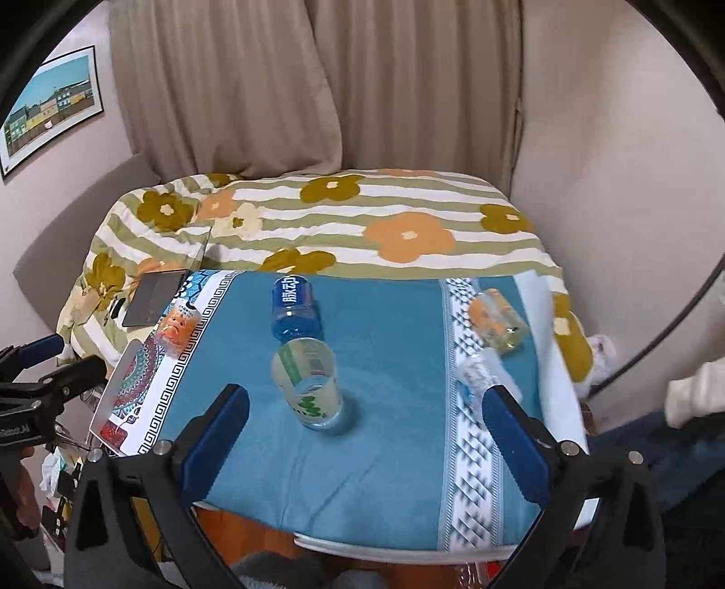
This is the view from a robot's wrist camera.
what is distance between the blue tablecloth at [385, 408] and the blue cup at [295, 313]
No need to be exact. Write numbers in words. Seventeen centimetres
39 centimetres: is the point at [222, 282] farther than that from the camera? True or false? True
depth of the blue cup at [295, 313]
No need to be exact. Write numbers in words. Thirty-six centimetres
